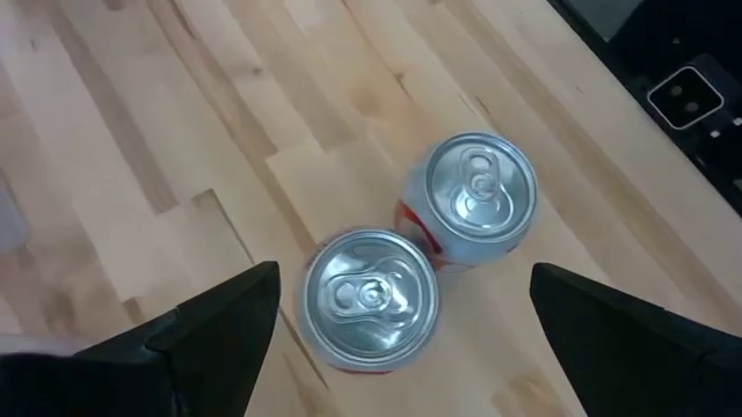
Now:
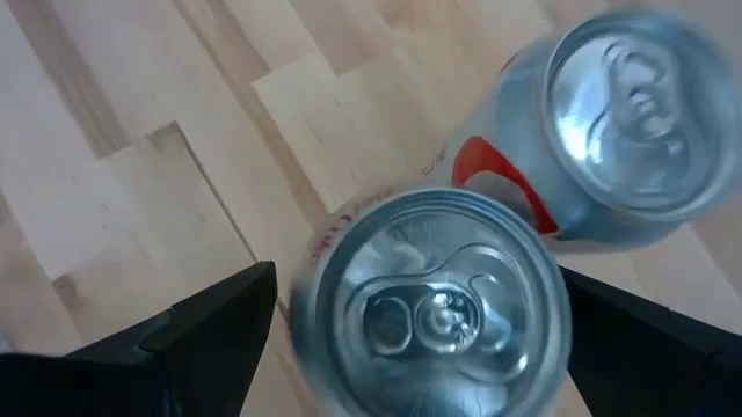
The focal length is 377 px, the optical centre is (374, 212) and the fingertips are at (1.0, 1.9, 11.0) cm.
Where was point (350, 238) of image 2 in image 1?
[325, 255]
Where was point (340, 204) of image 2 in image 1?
[322, 238]
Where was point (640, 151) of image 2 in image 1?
[482, 205]
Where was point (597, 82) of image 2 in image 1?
[456, 170]
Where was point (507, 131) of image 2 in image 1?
[412, 198]
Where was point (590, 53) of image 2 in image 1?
[453, 155]
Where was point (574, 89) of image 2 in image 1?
[443, 175]
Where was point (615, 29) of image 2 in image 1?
[467, 140]
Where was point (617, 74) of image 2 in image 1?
[465, 165]
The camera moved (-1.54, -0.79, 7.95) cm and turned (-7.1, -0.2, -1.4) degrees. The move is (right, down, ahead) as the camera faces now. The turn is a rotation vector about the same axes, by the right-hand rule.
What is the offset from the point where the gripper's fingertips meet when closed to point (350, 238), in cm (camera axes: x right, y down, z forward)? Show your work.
Match in image 1: (325, 255)
Lens distortion: small
Corrected for the turn = (325, 255) rotated by (7.1, 0.2, 1.4) degrees = (326, 207)
Disparity in y = 207 - 238 = -31 px
Pixels from centre = 207 - 212 = -5 px
Depth = (focal length * move down - pixels from centre * move ahead) / disparity = (377 * (-0.79) - (-5) * 7.95) / (-31) = (-297.83 - (-39.75)) / (-31) = -258.08 / (-31) = 8.3 cm
Right of the camera = (x - centre x) * depth / focal length = (350 - 374) * 8.3 / 377 = -0.5 cm
Down from the camera = (y - centre y) * depth / focal length = (238 - 212) * 8.3 / 377 = 0.6 cm
From the fingertips = (right, down, depth) - fingertips = (-0.5, 0.6, 8.3) - (1.0, 1.9, 11.0) = (-1.5, -1.3, -2.7) cm
Between the fingers? no
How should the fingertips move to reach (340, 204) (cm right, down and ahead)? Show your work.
Match in image 1: (322, 238)
Lens distortion: small, but there's too little parallax to triangulate reliably
Depth by eye ~ 20.1 cm
Right of the camera = (x - centre x) * depth / focal length = (340 - 374) * 20.1 / 377 = -1.8 cm
Down from the camera = (y - centre y) * depth / focal length = (204 - 212) * 20.1 / 377 = -0.4 cm
From the fingertips = (right, down, depth) - fingertips = (-1.8, -0.4, 20.1) - (1.0, 1.9, 11.0) = (-2.8, -2.3, 9.1) cm
Between the fingers? no
